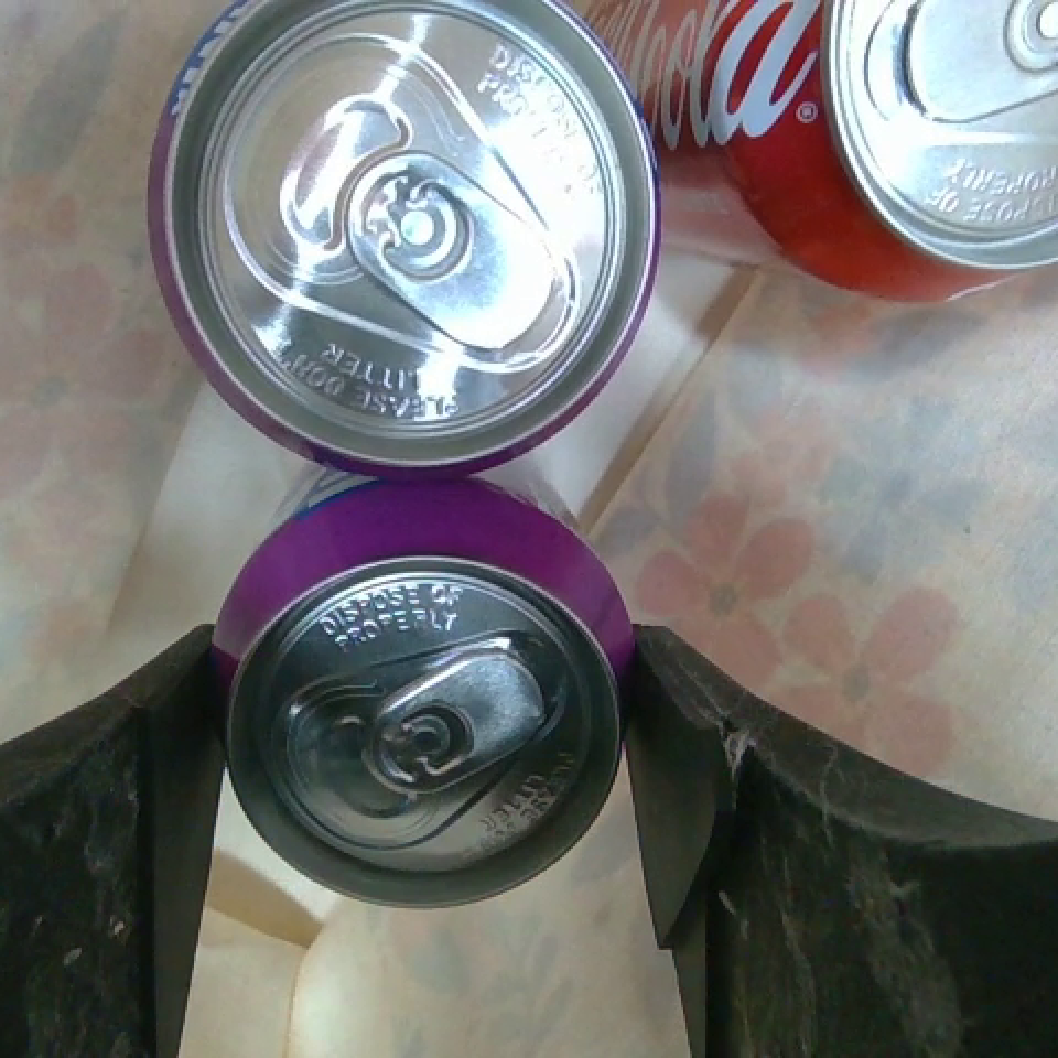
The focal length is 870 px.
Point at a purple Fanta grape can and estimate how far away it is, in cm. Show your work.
Position in the image: (406, 188)
Opposite edges: (150, 238), (657, 238)
Size in pixels = 657 - 150 = 507 px
Real size ~ 5.8 cm
Distance from the camera = focal length * real size / size in pixels = 870 * 5.8 / 507 = 10.0 cm
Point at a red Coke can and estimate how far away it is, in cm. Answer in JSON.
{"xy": [900, 148], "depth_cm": 10.1}
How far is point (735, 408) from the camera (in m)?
0.197
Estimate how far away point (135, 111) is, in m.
0.140
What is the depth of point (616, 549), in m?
0.216
